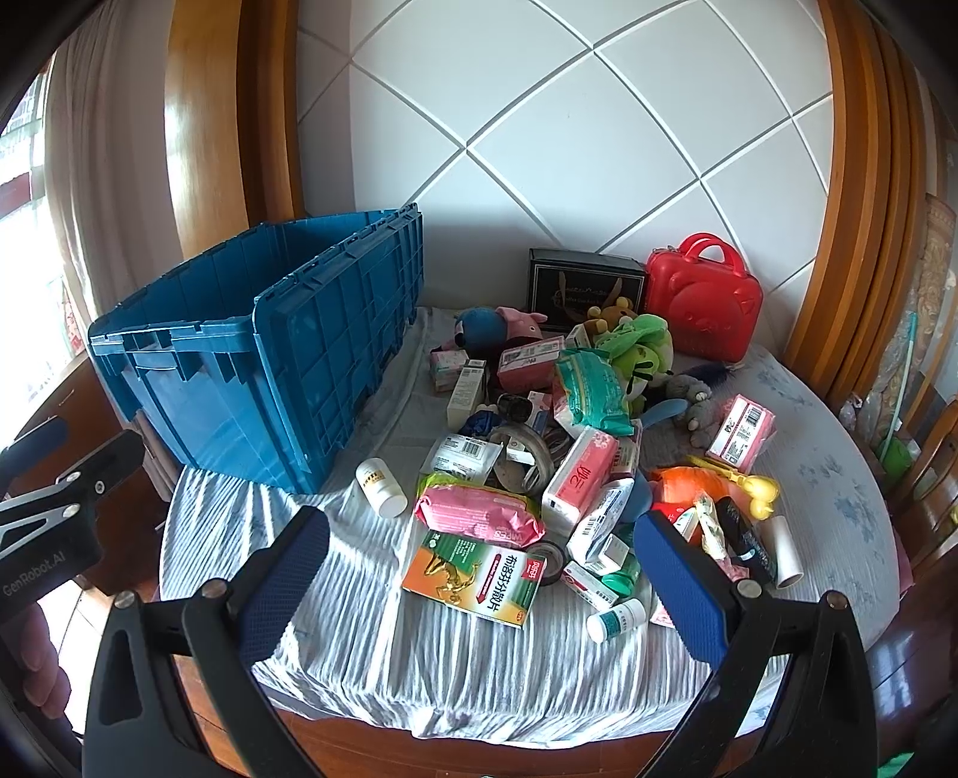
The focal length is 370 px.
Distance, the black box at (x=584, y=288) to the orange-green medicine box at (x=473, y=578)?
Answer: 0.675 m
Find which of the pink wipes pack at (x=479, y=509) and the red bear-shaped case at (x=701, y=300) lies farther from the camera.
Answer: The red bear-shaped case
Quick check: how far is the white pill bottle at (x=382, y=488) from the striped cloth at (x=449, y=671)?
Answer: 0.240 m
What is the length of the pink wipes pack at (x=479, y=509) at its widest or tallest, whichever is longer?
Answer: 0.146 m
